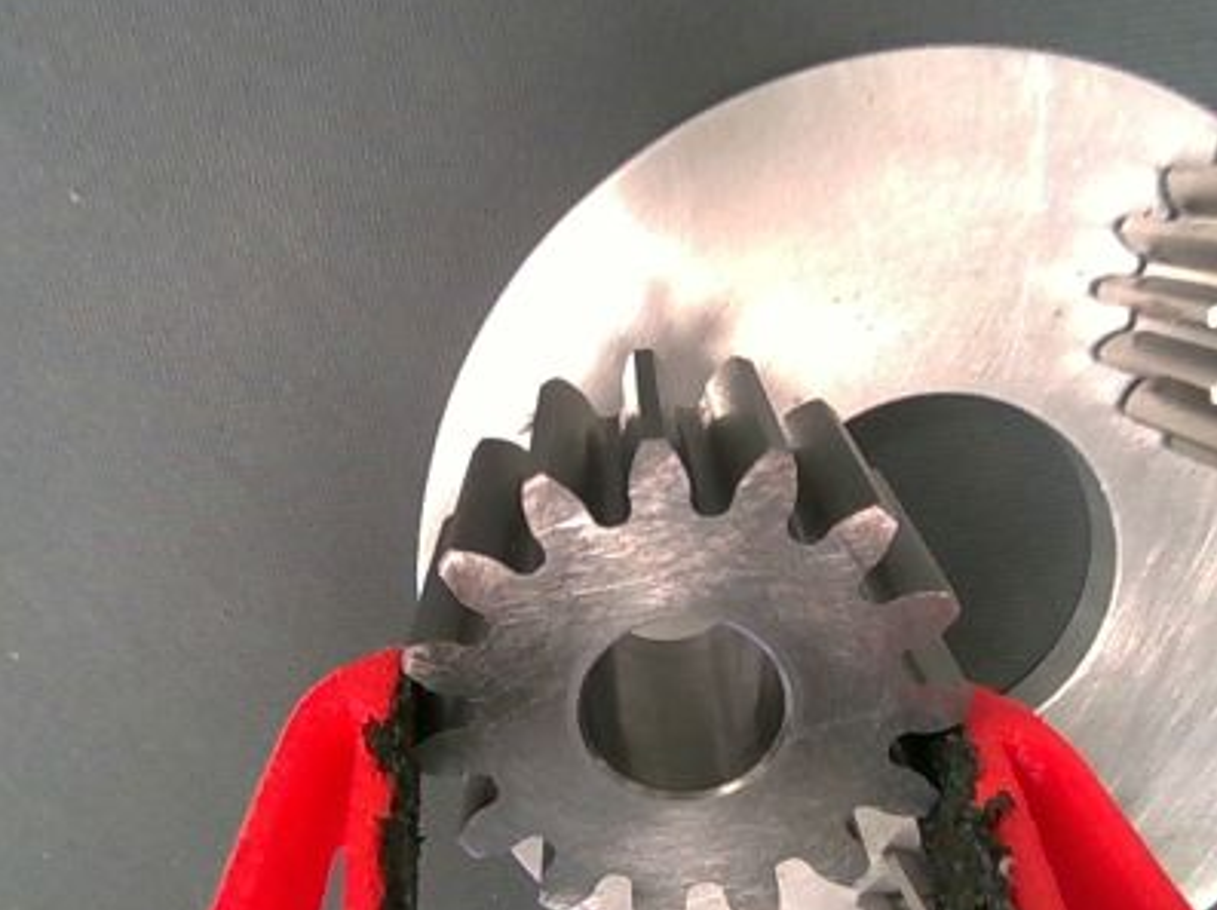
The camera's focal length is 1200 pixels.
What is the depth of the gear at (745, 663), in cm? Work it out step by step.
True span ≈ 3.9 cm
Endpoints: (435, 569), (948, 726)
Apparent span = √((948 - 435)² + (726 - 569)²) = 536 px
Depth = focal length · true span / apparent span = 1200 · 3.9 / 536 = 8.7 cm
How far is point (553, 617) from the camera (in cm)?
8.4
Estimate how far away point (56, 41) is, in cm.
14.0
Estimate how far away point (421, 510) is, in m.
0.156
